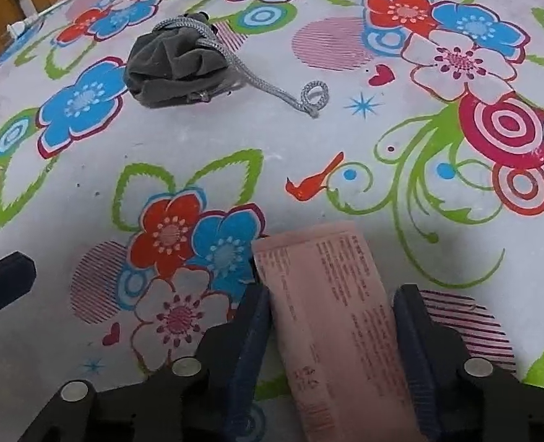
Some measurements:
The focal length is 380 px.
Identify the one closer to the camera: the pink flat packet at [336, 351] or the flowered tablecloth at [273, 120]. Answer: Should be the pink flat packet.
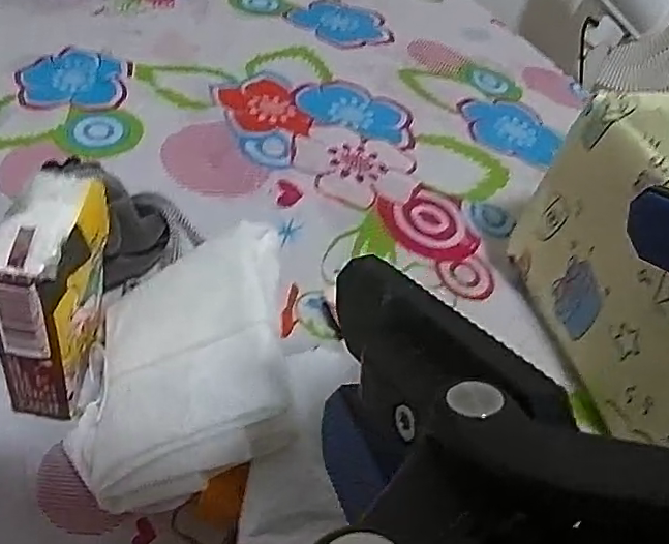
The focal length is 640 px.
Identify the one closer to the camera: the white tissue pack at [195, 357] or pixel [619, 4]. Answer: Should be the white tissue pack at [195, 357].
